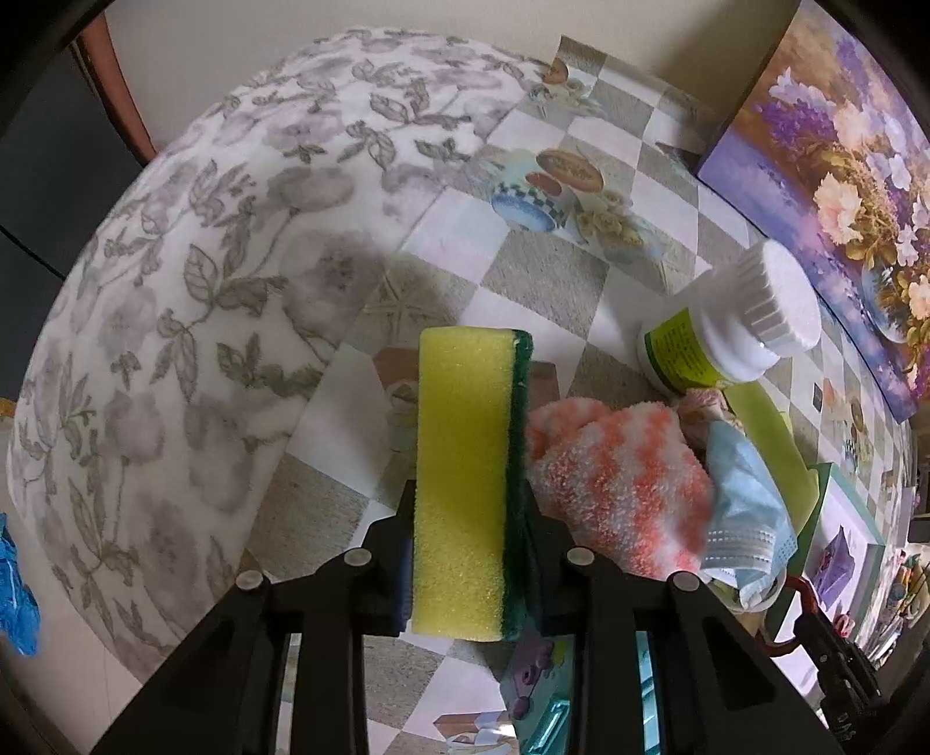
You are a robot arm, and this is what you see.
**Question:** Pushing the yellow sponge over toward the blue face mask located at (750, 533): right or left, camera view?
**Answer:** Right.

**Question:** To slide the blue face mask away from the centre of the photo, which side of it should you push on, right or left?
**Answer:** Left.

